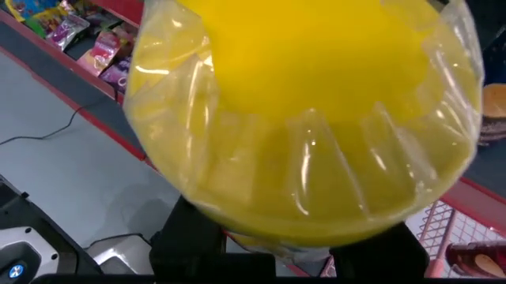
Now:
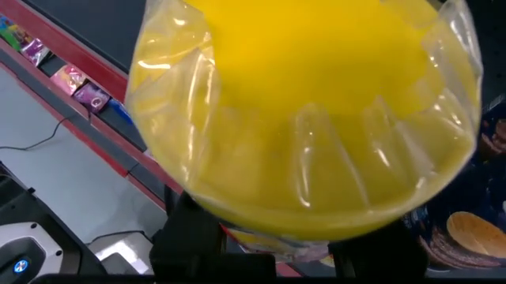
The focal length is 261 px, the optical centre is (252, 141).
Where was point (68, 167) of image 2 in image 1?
[86, 153]
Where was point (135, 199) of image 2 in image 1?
[154, 180]
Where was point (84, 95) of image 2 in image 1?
[111, 76]
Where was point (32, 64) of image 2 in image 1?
[57, 49]
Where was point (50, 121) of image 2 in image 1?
[66, 111]
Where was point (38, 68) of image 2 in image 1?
[64, 52]
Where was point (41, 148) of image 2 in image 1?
[59, 137]
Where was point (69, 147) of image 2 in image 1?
[86, 134]
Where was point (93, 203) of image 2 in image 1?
[114, 185]
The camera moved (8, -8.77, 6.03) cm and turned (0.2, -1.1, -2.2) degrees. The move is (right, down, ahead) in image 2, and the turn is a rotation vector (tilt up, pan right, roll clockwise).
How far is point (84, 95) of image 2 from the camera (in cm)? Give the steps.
In image 1: (111, 76)
Lens distortion: small
Without the rotation = (111, 76) rotated by (-0.2, 1.1, 2.2) degrees = (120, 72)
Shift in x = 120 - 84 = 36 px
Pixels from centre = 120 - 252 = -132 px
Depth = (focal length * move right - pixels from centre * move ahead) / shift = (261 * 8 - (-132) * 6.03) / 36 = (2088 - (-795.96)) / 36 = 2883.96 / 36 = 80.1 cm
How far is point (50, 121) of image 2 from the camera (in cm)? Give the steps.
In image 1: (66, 111)
Lens distortion: small
Without the rotation = (66, 111) rotated by (-0.2, 1.1, 2.2) degrees = (75, 105)
Shift in x = 75 - 50 = 25 px
Pixels from centre = 75 - 252 = -177 px
Depth = (focal length * move right - pixels from centre * move ahead) / shift = (261 * 8 - (-177) * 6.03) / 25 = (2088 - (-1067.31)) / 25 = 3155.31 / 25 = 126.2 cm
